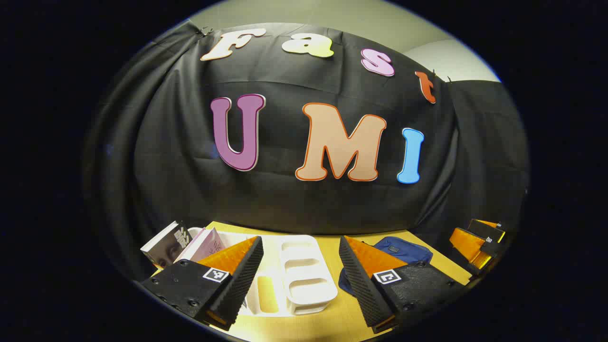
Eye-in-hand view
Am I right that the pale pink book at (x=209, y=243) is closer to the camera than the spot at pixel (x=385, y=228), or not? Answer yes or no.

Yes.

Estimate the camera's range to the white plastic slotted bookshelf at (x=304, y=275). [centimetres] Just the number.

24.7

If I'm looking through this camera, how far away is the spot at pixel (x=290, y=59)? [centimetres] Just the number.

43.4

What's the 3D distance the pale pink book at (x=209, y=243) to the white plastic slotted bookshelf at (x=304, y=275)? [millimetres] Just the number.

211

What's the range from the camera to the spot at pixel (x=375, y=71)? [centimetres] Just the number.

45.3

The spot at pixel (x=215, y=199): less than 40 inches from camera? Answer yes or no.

Yes.

